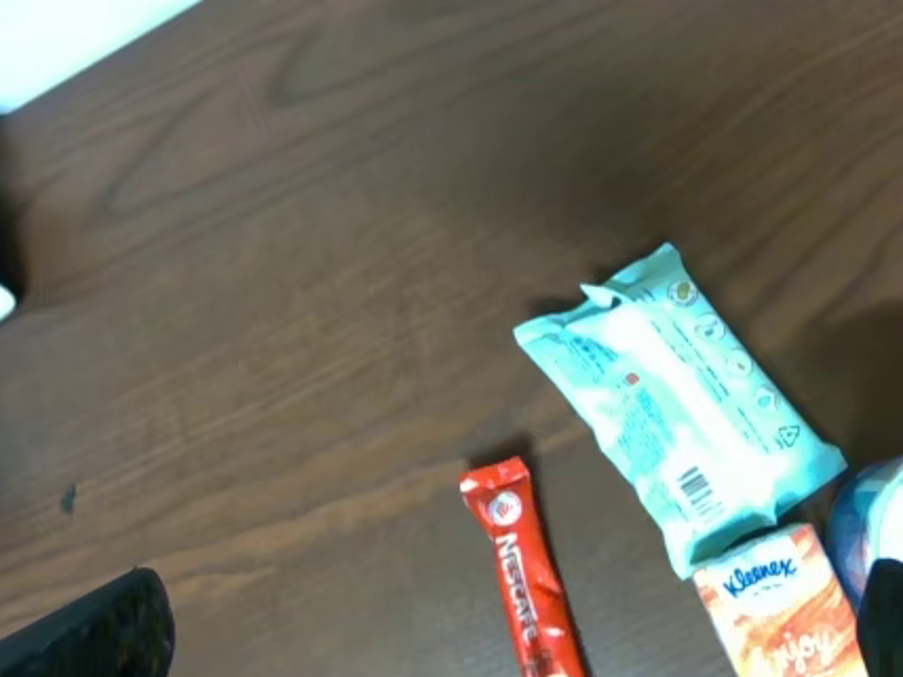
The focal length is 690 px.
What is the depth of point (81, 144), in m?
0.435
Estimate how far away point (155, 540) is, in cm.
37.0
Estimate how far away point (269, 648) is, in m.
0.344
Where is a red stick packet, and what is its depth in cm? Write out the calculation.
Pixel: (496, 486)
Endpoints: (509, 623), (566, 606)
Span in the image = sqrt((566 - 509)**2 + (623 - 606)**2) = 59 px
Real span ~ 2.7 cm
Distance from the camera = focal length * real span / span in the image = 690 * 2.7 / 59 = 31.6 cm
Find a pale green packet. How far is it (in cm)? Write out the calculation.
Pixel: (716, 452)
Endpoints: (601, 285), (767, 526)
Span in the image = sqrt((767 - 601)**2 + (526 - 285)**2) = 293 px
Real span ~ 12.7 cm
Distance from the camera = focal length * real span / span in the image = 690 * 12.7 / 293 = 29.9 cm
